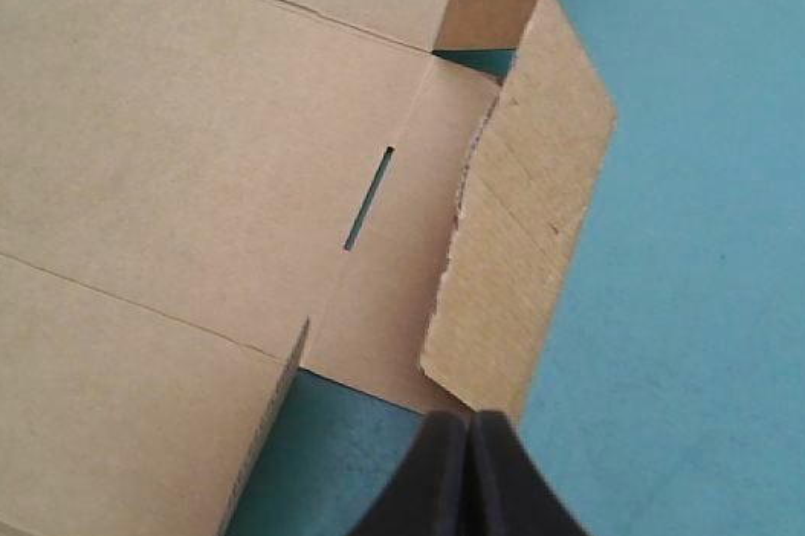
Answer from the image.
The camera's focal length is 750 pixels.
The lateral shift required before the jaws line up with the box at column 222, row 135 is 12 cm to the left.
In the pointing direction, the distance still to close between the jaws and the box is 28 cm.
